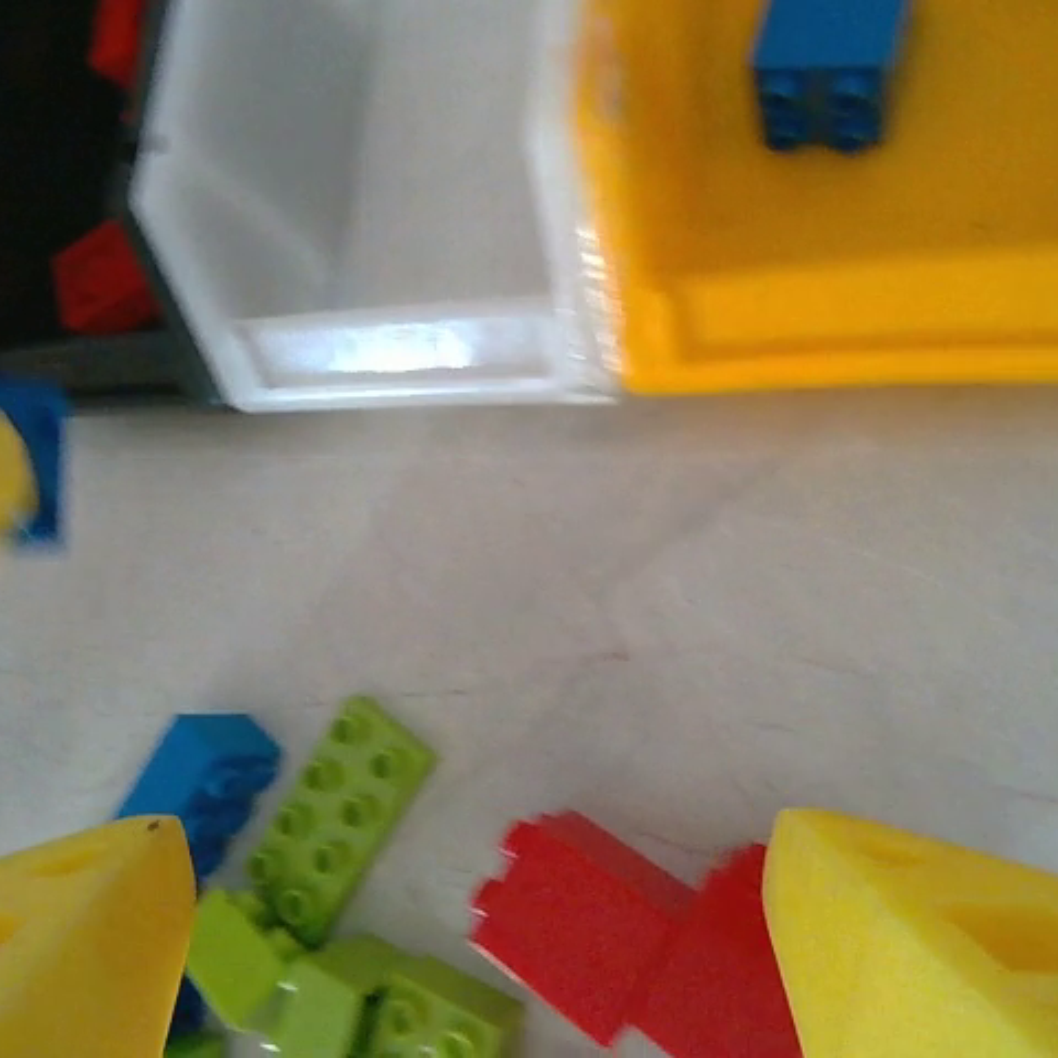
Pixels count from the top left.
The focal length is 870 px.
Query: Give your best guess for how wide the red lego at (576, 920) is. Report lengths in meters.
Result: 0.04m
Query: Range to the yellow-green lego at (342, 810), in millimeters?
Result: 241mm
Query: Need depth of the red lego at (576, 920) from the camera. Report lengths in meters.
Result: 0.19m
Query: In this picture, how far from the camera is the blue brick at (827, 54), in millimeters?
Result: 197mm
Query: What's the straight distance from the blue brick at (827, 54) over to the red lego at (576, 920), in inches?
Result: 8in
